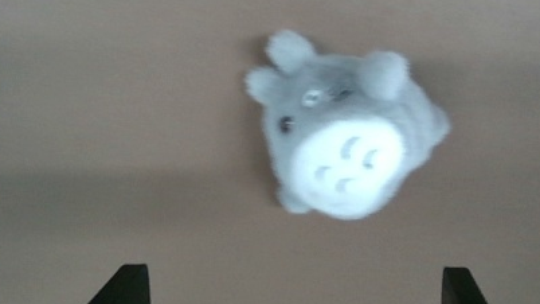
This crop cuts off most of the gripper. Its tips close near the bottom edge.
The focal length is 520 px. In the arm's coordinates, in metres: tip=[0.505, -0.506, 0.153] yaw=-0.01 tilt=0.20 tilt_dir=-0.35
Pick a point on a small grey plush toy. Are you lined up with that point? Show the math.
Small grey plush toy: at (352, 125)
Where the gripper would land: (262, 166)
Offset right in the picture: about 0.039 m
Offset up in the picture: about 0.038 m
Picture right, in the arm's axes = (cos(yaw), sin(yaw)) = (cos(-0.01), sin(-0.01)) = (1.000, -0.010)
Picture up, in the arm's axes = (-sin(yaw), cos(yaw)) = (0.010, 1.000)
Move = offset right * picture right + offset up * picture up = 0.039 * (1.000, -0.010) + 0.038 * (0.010, 1.000) = (0.039, 0.038) m
New position = tip + move = (0.505, -0.506) + (0.039, 0.038) = (0.544, -0.468) m
Distance to move = sqrt(0.039^2 + 0.038^2) = 0.054 m
Lined up (within 0.02 m)? 0.054 >= 0.02, so no
